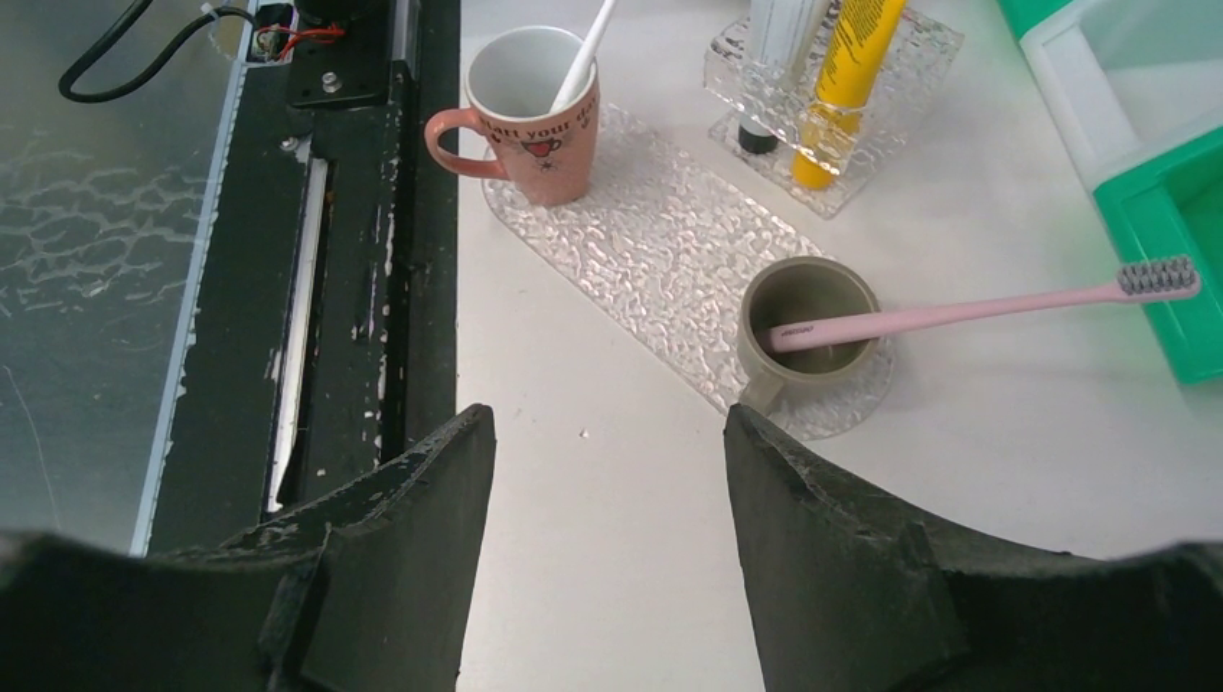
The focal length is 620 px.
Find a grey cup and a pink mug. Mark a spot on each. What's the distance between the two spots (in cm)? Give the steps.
Grey cup: pixel (804, 289), depth ≈ 32.0 cm
Pink mug: pixel (541, 143), depth ≈ 32.3 cm
Difference in the image plane ≈ 15.5 cm
Depth difference = 32.3 − 32.0 = 0.3 cm
Distance = √(difference in the image plane² + depth difference²) = √(15.5² + 0.3²) = 15.5 cm
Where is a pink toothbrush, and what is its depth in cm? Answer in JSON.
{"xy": [1166, 280], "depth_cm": 21.0}
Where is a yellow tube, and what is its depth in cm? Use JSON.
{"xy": [847, 43], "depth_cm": 29.9}
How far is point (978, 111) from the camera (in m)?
0.41
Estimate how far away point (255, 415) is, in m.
0.34
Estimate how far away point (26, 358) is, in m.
0.36
